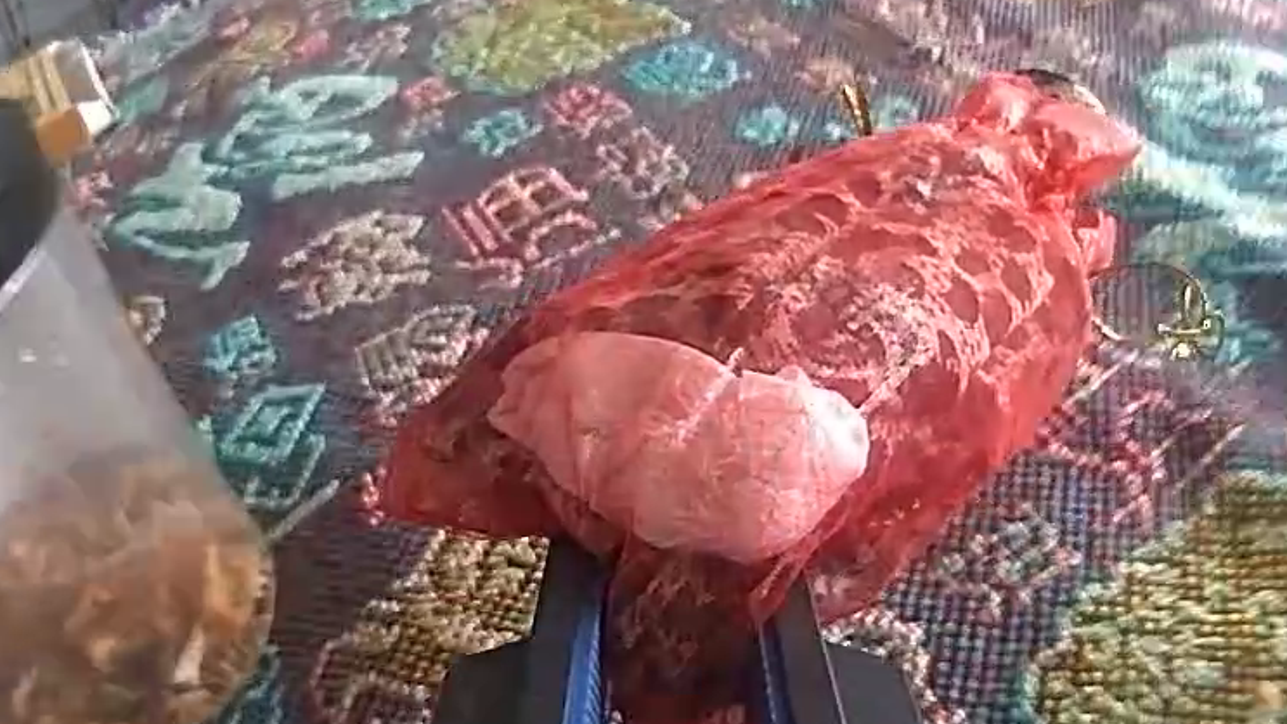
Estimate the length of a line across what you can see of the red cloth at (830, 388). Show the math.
Actual span ≈ 4.8 cm
Endpoints: (648, 238), (964, 499)
Span in the image = √((964 − 648)² + (499 − 238)²) = 410 px
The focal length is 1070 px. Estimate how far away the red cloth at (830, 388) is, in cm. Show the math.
Distance from the camera = focal length × actual span / span in the image = 1070 × 4.8 / 410 = 12.5 cm
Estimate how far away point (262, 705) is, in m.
0.199
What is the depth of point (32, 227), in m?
0.154
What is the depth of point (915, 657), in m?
0.185
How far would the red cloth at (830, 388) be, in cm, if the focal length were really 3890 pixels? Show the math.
Distance from the camera = focal length × actual span / span in the image = 3890 × 4.8 / 410 = 45.5 cm
